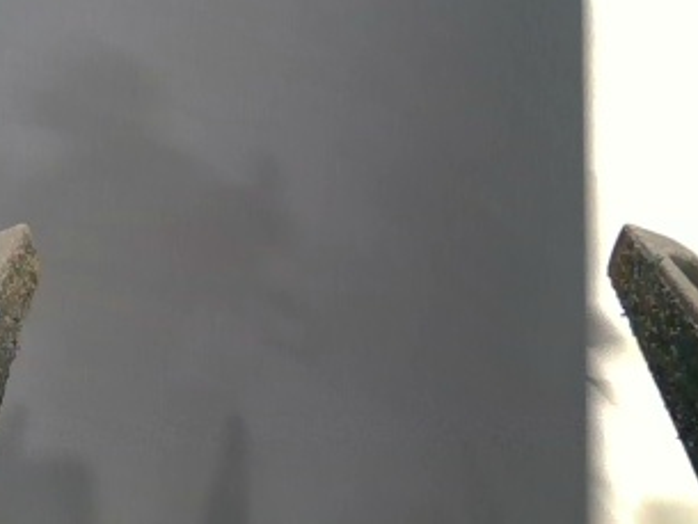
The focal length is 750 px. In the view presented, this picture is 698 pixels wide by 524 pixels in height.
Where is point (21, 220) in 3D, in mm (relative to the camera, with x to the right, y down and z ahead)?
(-150, -19, 324)

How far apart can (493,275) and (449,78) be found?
4.58 inches

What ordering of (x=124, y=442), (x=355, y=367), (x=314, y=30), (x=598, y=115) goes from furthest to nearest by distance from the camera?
(x=598, y=115)
(x=314, y=30)
(x=355, y=367)
(x=124, y=442)

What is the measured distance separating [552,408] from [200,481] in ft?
0.66

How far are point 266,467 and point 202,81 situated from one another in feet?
0.64

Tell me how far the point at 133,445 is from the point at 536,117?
11.83 inches

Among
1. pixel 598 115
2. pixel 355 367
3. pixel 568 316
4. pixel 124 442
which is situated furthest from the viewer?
pixel 598 115

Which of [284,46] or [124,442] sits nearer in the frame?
[124,442]

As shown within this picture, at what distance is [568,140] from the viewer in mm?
469

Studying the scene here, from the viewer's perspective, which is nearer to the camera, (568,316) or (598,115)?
(568,316)

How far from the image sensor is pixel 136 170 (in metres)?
0.35

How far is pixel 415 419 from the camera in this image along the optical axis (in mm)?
388

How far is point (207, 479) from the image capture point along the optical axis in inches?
13.24

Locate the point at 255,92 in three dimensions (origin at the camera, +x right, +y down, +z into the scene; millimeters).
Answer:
(-50, -88, 388)

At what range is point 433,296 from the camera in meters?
0.41

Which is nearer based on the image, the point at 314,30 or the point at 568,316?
the point at 314,30

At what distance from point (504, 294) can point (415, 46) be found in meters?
0.15

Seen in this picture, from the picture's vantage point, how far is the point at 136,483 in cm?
32.2

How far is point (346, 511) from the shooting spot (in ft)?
1.19

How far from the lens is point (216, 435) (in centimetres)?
34.2

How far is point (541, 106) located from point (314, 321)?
0.662 ft

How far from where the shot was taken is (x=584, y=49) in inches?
19.30

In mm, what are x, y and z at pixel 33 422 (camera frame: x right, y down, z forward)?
(-138, 70, 309)
